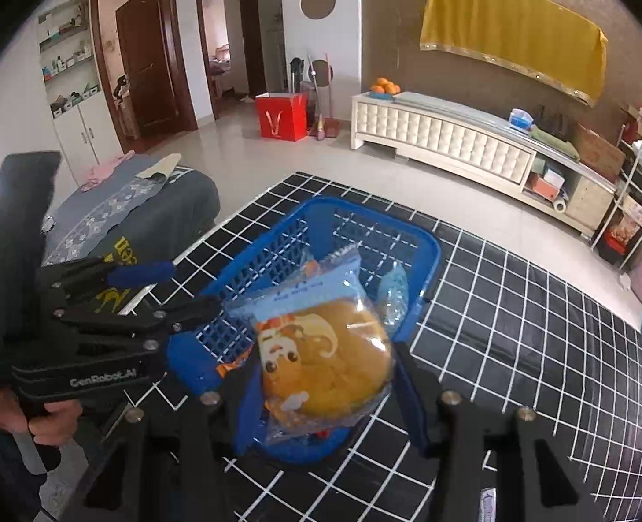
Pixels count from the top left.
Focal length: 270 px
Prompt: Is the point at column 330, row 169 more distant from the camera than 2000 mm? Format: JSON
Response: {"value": false}

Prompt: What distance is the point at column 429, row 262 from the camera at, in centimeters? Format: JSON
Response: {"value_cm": 25.1}

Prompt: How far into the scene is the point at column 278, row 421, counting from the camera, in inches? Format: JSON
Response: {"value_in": 3.8}

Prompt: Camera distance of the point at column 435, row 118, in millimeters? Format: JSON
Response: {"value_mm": 1232}

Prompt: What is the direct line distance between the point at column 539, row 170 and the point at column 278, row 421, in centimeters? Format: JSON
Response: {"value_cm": 165.4}

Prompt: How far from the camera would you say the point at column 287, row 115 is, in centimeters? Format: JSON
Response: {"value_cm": 167.1}

